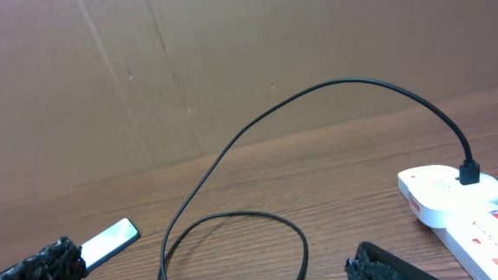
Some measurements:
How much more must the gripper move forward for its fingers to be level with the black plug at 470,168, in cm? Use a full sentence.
The forward offset of the black plug at 470,168 from the gripper's fingertips along the approach axis is 16.8 centimetres.
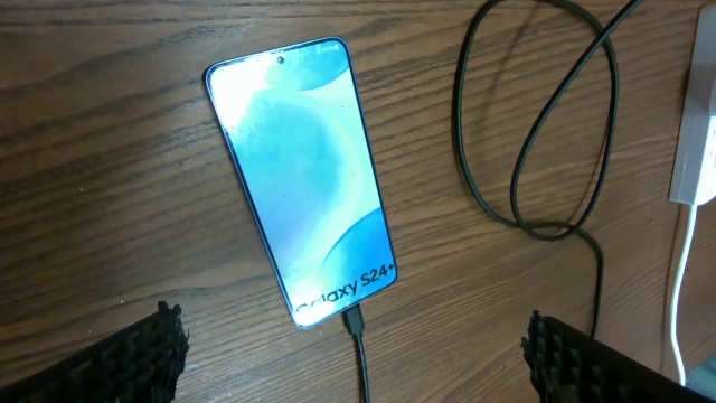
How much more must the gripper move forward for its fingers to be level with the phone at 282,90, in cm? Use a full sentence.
The forward offset of the phone at 282,90 from the gripper's fingertips along the approach axis is 11.8 centimetres.
